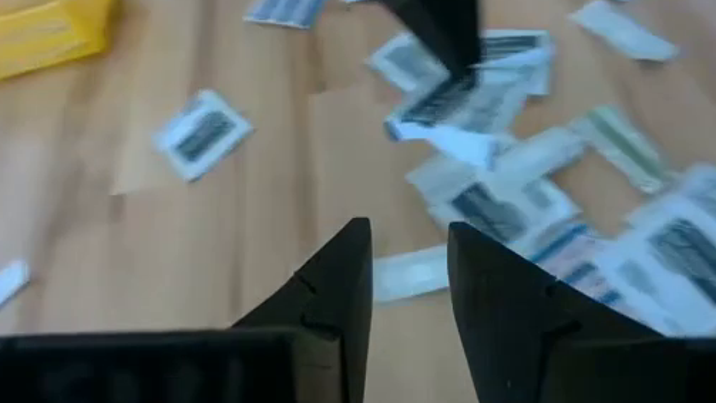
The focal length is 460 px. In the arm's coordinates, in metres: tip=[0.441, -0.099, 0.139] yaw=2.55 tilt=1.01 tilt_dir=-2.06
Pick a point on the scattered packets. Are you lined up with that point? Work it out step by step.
Scattered packets: pixel (483, 207)
Where the gripper would land if lowered vertically: (441, 363)
Offset right in the picture ≈ 0.029 m
Offset up in the picture ≈ 0.072 m
Picture right, in the arm's axes = (cos(yaw), sin(yaw)) = (cos(2.55), sin(2.55)) = (-0.830, 0.558)
Picture up, in the arm's axes = (-sin(yaw), cos(yaw)) = (-0.558, -0.830)
Move = offset right × picture right + offset up × picture up = 0.029 × (-0.830, 0.558) + 0.072 × (-0.558, -0.830) = (-0.064, -0.044) m
Target = tip + move = (0.441, -0.099) + (-0.064, -0.044) = (0.377, -0.143) m
Distance to move = √((-0.064)² + (-0.044)²) = 0.078 m
Lined up (within 0.02 m)? 0.078 ≥ 0.02, so no
